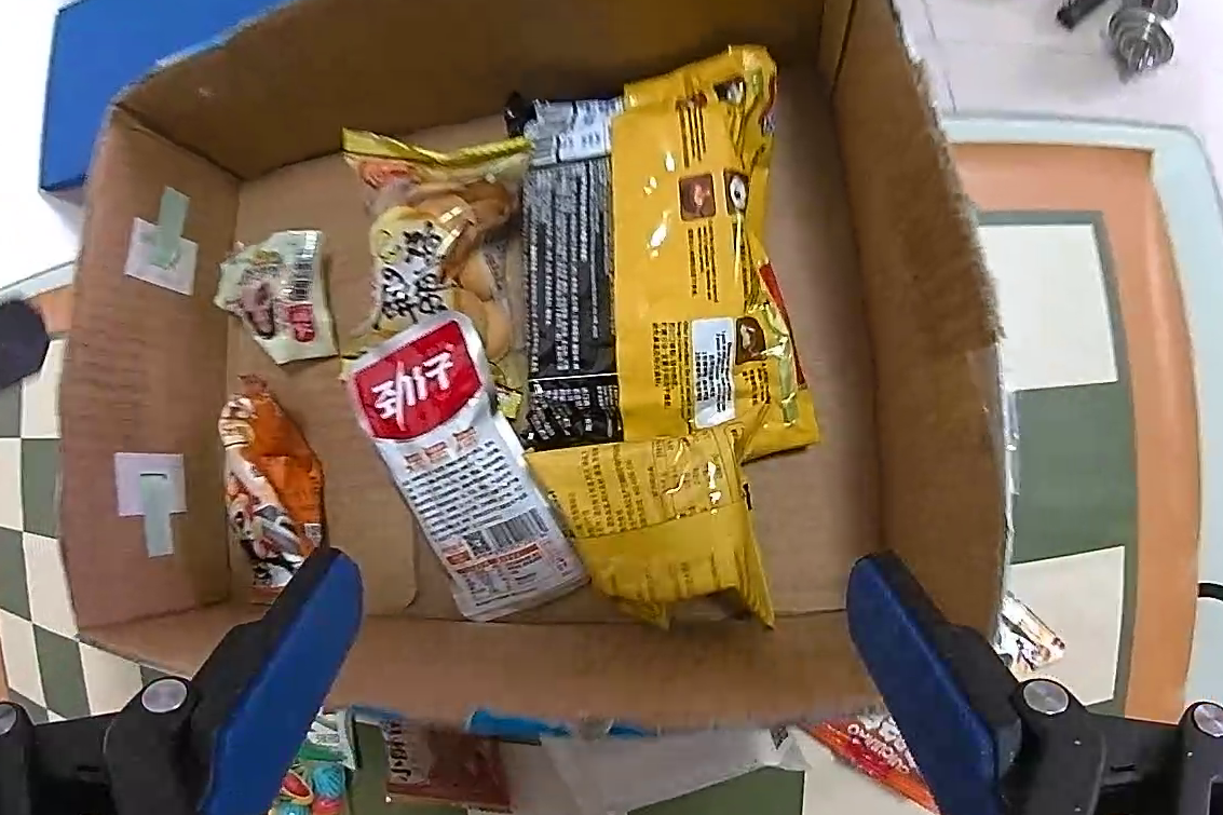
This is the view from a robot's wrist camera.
If the white packet near column 423, row 388 is going to bump into the yellow pack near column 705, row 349 by moving sideways, it has to move which way in the picture, left or right?
Right.

Which way, rightward or leftward in the camera's view, must the yellow packet near column 657, row 515 be slid to knock into the white packet near column 423, row 388?
Leftward.

If the photo is rotated 90 degrees clockwise, which ends up farther right: the yellow packet near column 657, row 515 or the yellow pack?
The yellow pack.

If the image is covered over from the top downward, is the yellow pack hidden before the yellow packet near column 657, row 515?
Yes.

